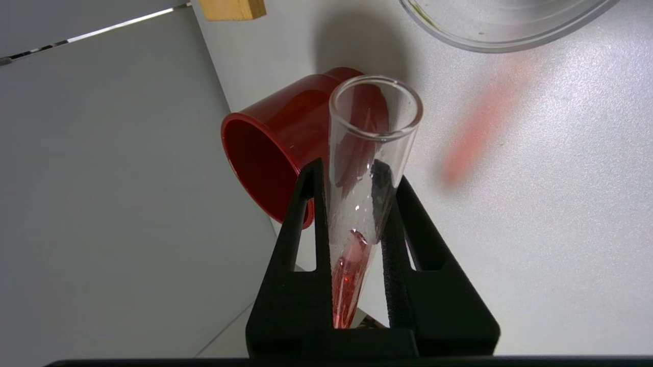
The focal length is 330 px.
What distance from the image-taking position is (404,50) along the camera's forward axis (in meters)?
0.19

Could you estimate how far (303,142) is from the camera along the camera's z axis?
0.17 metres

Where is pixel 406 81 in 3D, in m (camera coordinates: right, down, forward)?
(0.051, -0.062, 0.203)

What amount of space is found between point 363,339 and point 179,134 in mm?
353

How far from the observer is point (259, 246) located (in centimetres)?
51.3

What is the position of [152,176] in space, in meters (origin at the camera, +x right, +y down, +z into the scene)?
(-0.185, -0.005, 0.356)

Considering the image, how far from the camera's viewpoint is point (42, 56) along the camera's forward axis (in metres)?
0.26

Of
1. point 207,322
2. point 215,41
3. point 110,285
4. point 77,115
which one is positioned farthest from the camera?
point 207,322

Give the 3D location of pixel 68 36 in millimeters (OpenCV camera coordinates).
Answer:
(-210, -119, 268)

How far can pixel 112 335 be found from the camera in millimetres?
381

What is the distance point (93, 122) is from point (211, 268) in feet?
0.79

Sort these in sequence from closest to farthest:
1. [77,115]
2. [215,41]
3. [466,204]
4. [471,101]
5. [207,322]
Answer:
[471,101]
[466,204]
[77,115]
[215,41]
[207,322]

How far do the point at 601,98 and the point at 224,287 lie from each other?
47.9 cm

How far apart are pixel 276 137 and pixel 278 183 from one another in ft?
0.25

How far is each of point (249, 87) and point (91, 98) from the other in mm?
141

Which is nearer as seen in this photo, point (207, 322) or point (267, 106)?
point (267, 106)

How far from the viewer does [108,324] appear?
0.37 meters

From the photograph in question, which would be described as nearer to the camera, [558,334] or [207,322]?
[558,334]

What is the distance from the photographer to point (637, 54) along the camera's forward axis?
0.411ft

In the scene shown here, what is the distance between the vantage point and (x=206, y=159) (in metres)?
0.40

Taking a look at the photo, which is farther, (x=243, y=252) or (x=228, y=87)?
(x=243, y=252)

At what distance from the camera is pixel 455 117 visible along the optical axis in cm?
19.3

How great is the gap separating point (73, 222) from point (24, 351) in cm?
13.4
